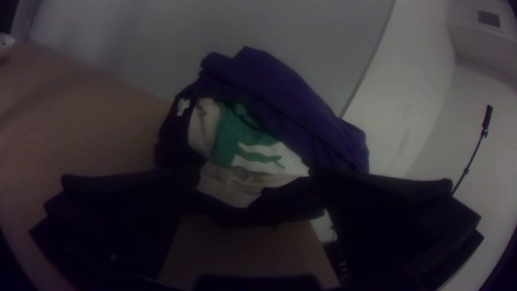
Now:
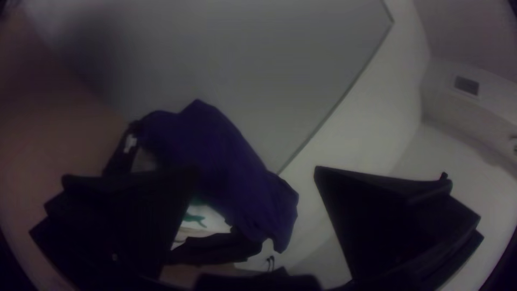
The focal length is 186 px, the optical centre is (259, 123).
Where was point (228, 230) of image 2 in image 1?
[306, 173]
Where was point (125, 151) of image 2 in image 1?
[179, 115]
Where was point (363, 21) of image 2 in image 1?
out of view
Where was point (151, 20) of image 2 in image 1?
[172, 7]
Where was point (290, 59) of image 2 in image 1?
[319, 13]
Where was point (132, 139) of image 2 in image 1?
[184, 102]
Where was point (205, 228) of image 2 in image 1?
[283, 169]
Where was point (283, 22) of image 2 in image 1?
out of view
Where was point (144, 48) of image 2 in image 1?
[172, 33]
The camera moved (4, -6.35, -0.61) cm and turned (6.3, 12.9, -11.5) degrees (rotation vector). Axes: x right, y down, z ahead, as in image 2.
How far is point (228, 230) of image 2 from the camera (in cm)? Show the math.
Same point in image 1: (306, 173)
Lens distortion: too large to triangulate
Estimated depth ≈ 24.5 cm
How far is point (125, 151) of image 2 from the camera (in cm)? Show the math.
Same point in image 1: (179, 115)
Lens distortion: too large to triangulate
Estimated depth ≈ 25.0 cm
